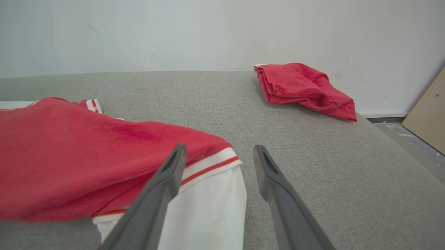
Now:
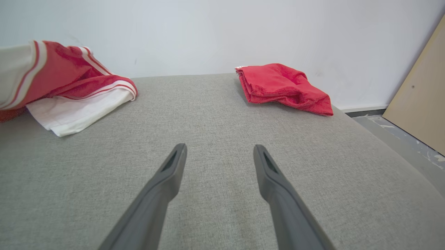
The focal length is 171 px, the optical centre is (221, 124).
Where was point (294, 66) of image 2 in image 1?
[315, 67]
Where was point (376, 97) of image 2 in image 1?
[397, 103]
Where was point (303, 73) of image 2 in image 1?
[325, 75]
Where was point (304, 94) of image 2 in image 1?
[327, 97]
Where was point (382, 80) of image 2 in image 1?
[404, 86]
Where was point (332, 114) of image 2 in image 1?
[356, 119]
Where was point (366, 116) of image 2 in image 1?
[384, 123]
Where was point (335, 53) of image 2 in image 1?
[357, 55]
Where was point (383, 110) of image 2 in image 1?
[403, 118]
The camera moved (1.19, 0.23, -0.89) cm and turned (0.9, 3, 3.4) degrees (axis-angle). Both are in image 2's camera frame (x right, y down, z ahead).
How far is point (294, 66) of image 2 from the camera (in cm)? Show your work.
Match in image 1: (315, 67)
Lens distortion: small
Corrected for the turn = (315, 67) rotated by (-0.9, -3, -3.4) degrees = (300, 66)
Shift in x = 300 - 294 = 6 px, too small to triangulate
Depth by eye ≈ 69.7 cm
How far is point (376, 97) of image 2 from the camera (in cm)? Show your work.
Match in image 1: (397, 103)
Lens distortion: too large to triangulate
Depth by eye ≈ 89.9 cm
